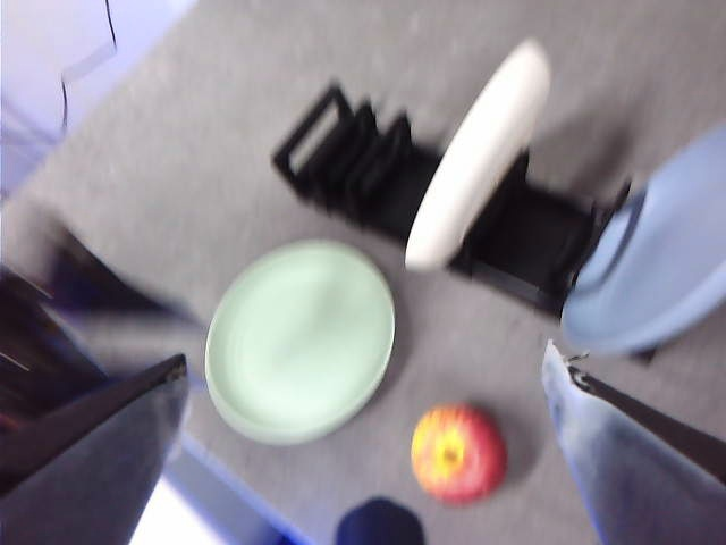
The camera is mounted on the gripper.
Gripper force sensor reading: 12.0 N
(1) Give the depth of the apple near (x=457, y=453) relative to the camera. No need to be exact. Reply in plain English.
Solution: Relative to the camera, the apple near (x=457, y=453) sits at a depth of 37 cm.
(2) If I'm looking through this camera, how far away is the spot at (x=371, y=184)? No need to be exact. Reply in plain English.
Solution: Along the camera's viewing axis, the spot at (x=371, y=184) is 54 cm out.
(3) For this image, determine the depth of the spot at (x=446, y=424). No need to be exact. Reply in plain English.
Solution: The spot at (x=446, y=424) sits 38 cm from the camera.
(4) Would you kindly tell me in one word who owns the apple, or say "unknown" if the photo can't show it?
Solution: Unknown
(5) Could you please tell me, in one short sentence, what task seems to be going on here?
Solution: The robot seems to be putting plates into a black dish rack.
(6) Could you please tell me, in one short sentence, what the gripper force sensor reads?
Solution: The gripper force sensor reads 12.0 N.
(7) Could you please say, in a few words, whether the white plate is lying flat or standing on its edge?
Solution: Standing on its edge
